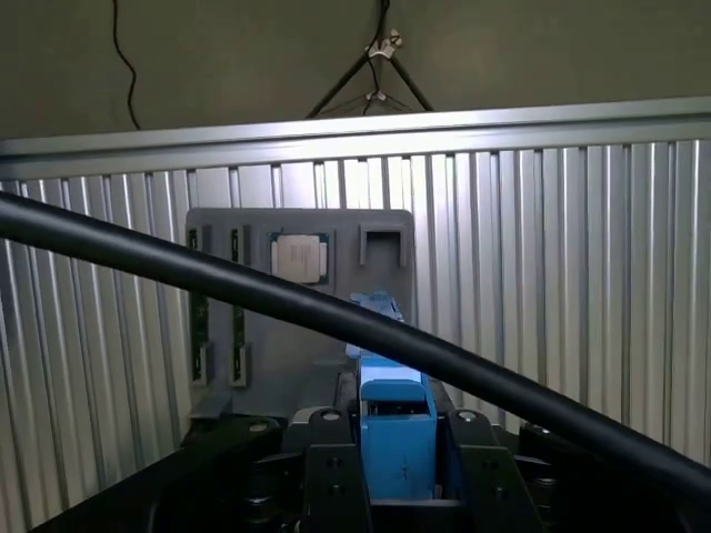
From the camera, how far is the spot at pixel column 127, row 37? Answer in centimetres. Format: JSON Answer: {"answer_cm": 119.5}
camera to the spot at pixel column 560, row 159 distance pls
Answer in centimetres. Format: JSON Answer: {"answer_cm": 39.8}
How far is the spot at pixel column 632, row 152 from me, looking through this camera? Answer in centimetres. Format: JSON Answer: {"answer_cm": 39.6}
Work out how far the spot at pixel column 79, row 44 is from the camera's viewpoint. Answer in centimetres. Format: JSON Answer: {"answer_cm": 119.8}
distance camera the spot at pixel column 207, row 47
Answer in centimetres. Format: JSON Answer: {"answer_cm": 119.4}
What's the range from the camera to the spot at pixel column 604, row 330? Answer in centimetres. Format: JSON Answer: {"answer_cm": 41.3}
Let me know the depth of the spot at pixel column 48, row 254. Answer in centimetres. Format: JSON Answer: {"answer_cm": 41.1}
